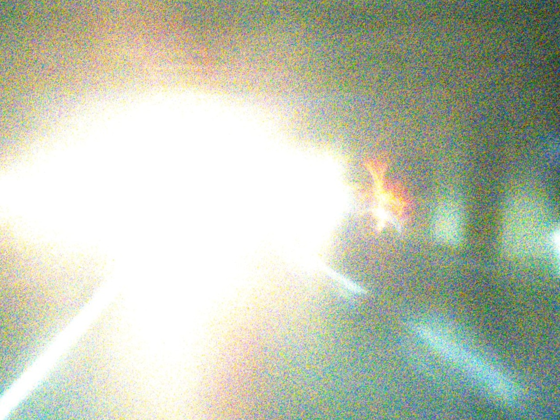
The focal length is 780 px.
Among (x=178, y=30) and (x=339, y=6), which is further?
(x=178, y=30)

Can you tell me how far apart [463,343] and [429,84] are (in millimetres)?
20438

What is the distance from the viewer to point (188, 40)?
69.5 ft

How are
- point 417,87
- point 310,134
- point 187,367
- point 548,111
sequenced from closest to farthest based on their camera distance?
point 187,367 < point 548,111 < point 417,87 < point 310,134

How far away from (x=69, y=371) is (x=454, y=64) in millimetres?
17906

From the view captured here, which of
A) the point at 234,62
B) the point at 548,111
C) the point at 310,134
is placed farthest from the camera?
the point at 310,134

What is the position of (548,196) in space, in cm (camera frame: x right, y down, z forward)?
(554, -27, 1656)

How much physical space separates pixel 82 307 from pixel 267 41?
12.9 meters

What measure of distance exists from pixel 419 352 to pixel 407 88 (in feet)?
67.1

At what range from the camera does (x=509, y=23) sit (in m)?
19.5

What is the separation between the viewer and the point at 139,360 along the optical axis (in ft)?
23.2

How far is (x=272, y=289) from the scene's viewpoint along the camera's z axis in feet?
174

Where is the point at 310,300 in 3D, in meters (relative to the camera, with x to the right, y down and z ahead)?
(2.26, 6.37, 58.01)

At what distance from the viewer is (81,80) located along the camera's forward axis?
29917 mm

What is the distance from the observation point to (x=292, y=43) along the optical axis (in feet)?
67.7

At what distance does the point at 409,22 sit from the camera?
65.6ft

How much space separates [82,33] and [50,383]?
56.6 feet

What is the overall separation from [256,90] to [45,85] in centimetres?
842

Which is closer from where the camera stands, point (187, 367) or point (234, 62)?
point (187, 367)

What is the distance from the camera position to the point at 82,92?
32.7 meters

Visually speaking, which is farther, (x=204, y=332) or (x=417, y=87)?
(x=417, y=87)

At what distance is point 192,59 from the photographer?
939 inches

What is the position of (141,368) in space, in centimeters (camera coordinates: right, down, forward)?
(-120, 131, 668)
